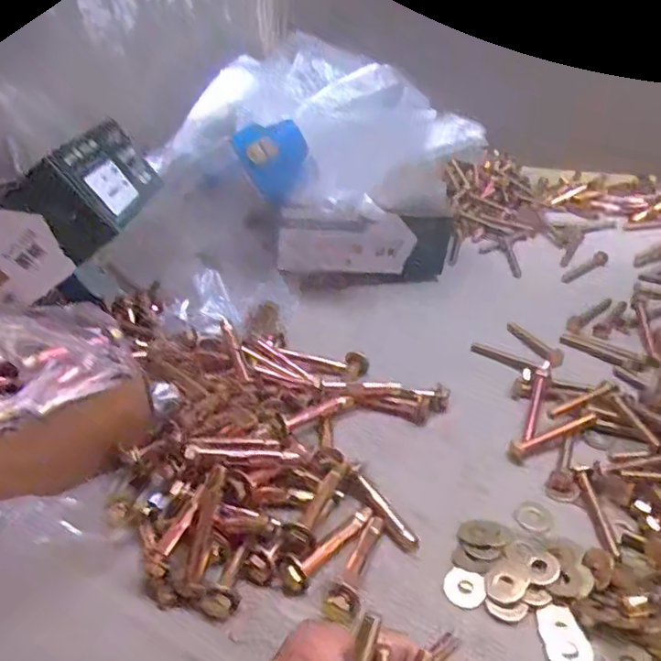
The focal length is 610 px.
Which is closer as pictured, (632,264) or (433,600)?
(433,600)

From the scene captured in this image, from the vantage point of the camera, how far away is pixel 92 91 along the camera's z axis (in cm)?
60.9

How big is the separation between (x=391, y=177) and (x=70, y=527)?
36.8 cm

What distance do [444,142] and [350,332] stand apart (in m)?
0.190

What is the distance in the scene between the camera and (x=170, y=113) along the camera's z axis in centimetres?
72.9

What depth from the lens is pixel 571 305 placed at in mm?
566

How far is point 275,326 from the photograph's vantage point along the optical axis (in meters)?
0.506

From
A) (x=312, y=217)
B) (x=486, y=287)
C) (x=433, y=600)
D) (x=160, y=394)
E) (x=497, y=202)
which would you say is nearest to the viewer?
(x=433, y=600)

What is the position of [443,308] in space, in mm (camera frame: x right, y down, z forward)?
(104, -21, 559)

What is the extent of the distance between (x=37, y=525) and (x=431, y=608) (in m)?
0.212

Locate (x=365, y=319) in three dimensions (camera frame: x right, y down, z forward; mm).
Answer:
(31, -10, 540)

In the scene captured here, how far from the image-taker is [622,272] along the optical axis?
0.593m

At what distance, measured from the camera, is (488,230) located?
658 mm

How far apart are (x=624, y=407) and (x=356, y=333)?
215 millimetres

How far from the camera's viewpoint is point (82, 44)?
59.2 cm

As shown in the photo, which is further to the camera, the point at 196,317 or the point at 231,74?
the point at 231,74

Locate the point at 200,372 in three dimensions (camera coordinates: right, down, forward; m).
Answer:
(-0.095, 0.030, 0.445)

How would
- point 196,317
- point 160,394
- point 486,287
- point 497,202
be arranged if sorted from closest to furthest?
point 160,394 < point 196,317 < point 486,287 < point 497,202

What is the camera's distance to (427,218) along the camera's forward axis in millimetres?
558

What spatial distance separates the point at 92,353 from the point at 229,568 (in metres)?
0.154

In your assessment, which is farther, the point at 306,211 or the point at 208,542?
the point at 306,211

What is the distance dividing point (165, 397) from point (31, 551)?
12.2 centimetres

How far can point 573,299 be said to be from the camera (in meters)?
0.570
